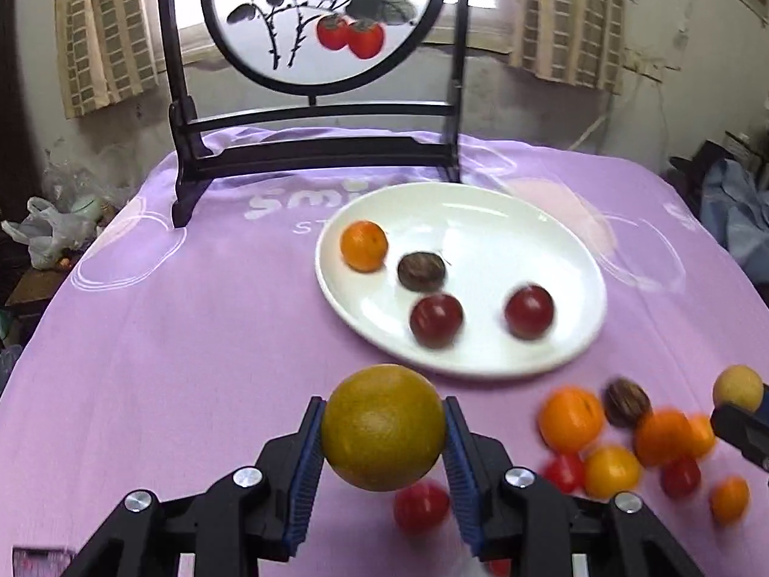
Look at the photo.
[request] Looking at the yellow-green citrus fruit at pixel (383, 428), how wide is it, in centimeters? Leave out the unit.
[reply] 3.6
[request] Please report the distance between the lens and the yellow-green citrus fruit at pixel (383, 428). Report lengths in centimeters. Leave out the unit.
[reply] 9.6
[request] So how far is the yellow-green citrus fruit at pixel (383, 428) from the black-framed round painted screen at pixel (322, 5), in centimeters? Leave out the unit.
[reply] 41.6
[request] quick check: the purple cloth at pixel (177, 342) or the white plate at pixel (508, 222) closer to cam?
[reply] purple cloth
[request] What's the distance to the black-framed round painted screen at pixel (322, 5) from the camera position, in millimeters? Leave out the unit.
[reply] 289
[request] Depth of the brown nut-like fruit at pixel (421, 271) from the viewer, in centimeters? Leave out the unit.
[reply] 30.2
